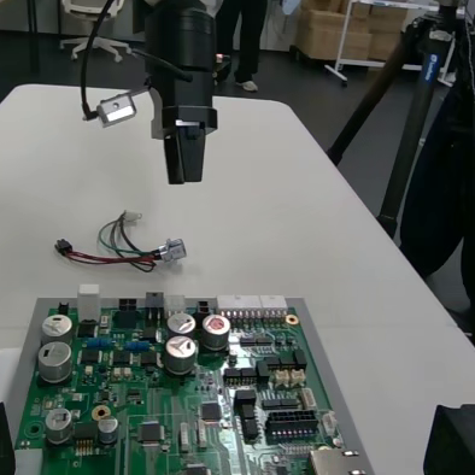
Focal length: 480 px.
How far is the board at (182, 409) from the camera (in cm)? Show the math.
Actual size ≈ 17.1 cm
Edge pixels: (20, 423), (327, 398)
Size in pixels = √((327 - 20)² + (423 - 398)²) = 308 px
Depth = focal length · actual size / size in pixels = 480 · 17.1 / 308 = 26.6 cm
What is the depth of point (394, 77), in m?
1.212
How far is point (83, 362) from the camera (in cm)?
28.1
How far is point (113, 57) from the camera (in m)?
4.629
